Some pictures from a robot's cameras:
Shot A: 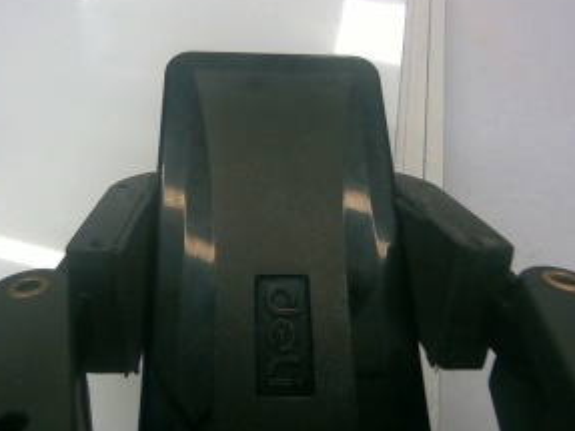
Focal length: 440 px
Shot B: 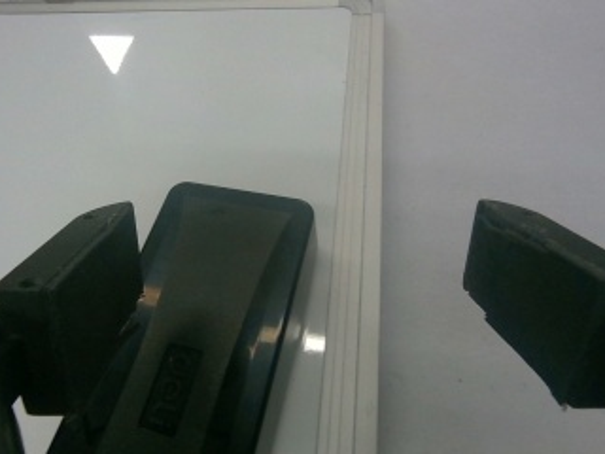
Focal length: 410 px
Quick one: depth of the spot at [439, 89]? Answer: about 0.209 m
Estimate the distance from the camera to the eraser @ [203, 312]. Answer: about 0.112 m
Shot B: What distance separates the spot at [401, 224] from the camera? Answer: about 0.169 m
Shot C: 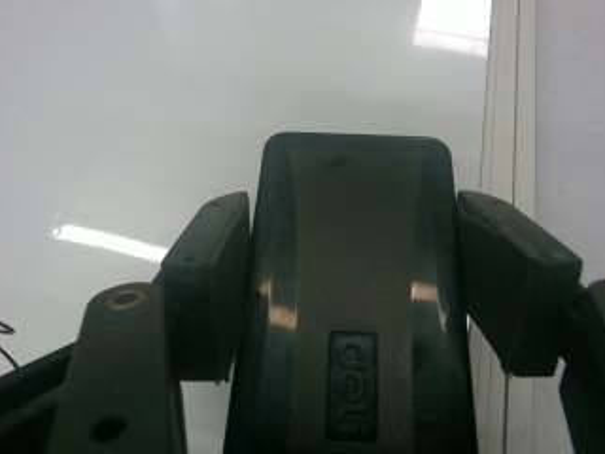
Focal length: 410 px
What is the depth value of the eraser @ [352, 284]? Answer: about 0.085 m
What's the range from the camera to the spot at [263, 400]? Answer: about 0.076 m
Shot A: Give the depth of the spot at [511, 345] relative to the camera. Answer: about 0.073 m
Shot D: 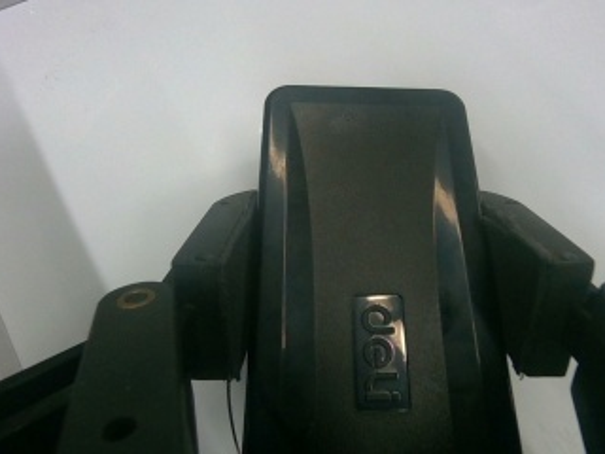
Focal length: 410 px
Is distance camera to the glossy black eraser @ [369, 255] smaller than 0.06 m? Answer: no
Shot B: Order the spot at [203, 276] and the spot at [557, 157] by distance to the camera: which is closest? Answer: the spot at [203, 276]
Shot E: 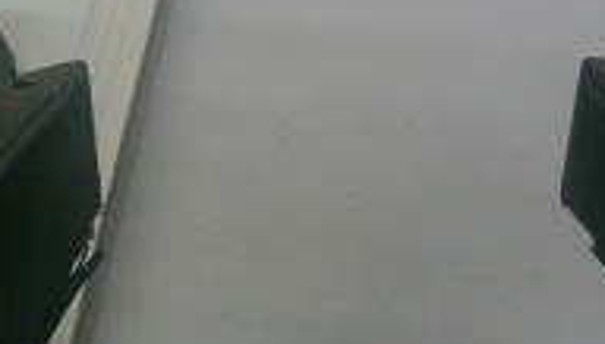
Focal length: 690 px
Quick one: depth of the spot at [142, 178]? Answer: about 0.164 m
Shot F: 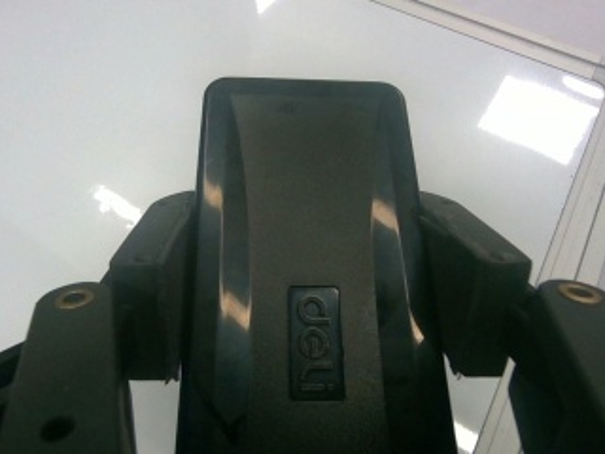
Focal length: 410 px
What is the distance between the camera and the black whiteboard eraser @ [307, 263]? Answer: about 0.085 m
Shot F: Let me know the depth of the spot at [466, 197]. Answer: about 0.169 m
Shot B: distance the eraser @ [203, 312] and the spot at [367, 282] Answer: about 0.061 m
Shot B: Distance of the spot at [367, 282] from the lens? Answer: about 0.146 m
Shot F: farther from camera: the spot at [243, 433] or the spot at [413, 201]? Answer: the spot at [413, 201]
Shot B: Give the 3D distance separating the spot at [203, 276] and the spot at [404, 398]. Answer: about 0.075 m
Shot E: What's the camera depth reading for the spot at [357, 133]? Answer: about 0.175 m
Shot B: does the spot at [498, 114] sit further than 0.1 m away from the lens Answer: yes
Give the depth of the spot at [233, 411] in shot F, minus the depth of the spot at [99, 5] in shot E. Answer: -0.106 m
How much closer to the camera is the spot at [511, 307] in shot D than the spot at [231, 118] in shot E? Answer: 0.097 m
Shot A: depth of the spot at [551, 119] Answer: about 0.193 m
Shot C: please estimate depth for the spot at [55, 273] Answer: about 0.133 m
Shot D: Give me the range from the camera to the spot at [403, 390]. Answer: about 0.075 m
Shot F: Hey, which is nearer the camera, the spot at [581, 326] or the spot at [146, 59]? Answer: the spot at [581, 326]
